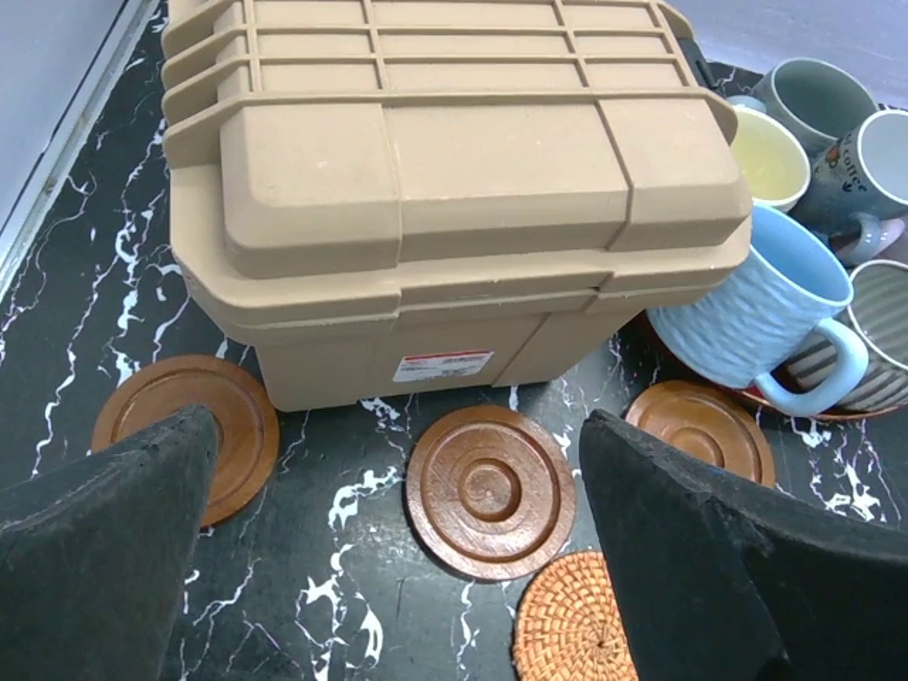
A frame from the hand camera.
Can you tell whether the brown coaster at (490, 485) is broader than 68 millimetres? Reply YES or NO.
YES
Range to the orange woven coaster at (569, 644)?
about 356 millimetres
